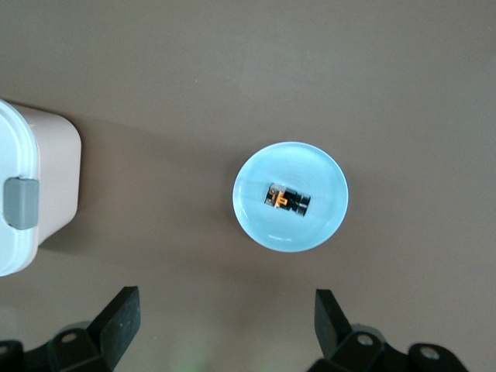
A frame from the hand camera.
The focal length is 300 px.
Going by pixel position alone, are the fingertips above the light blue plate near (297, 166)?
No.
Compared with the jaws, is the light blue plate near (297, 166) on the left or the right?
Right, I think.
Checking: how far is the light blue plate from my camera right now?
It's roughly 48.0 cm from the lens.
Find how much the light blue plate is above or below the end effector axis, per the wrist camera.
Looks like 5.6 cm up.
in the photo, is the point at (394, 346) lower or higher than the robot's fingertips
The point at (394, 346) is lower in the photo.
